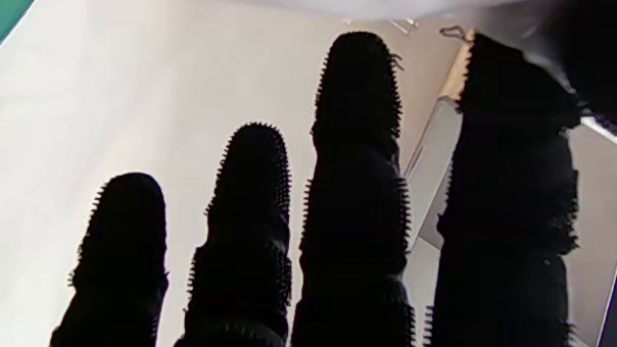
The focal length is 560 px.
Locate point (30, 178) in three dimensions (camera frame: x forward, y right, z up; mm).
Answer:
(610, -289, -2)

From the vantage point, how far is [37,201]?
615 mm

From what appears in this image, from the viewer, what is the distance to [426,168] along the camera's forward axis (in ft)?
2.60

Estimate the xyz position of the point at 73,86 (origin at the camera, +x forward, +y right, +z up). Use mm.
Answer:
(621, -255, 97)

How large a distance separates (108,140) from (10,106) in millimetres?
102

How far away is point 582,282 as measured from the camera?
3.179ft

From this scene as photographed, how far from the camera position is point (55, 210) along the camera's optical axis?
623mm

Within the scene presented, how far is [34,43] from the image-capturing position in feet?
1.97

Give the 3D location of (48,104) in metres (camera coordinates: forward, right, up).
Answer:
(0.611, -0.276, 0.076)

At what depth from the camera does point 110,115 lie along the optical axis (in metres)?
0.64

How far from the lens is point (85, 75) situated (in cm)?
62.5

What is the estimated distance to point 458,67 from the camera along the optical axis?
2.663 ft

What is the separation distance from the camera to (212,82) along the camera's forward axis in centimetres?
68.2

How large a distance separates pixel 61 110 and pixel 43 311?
211 millimetres
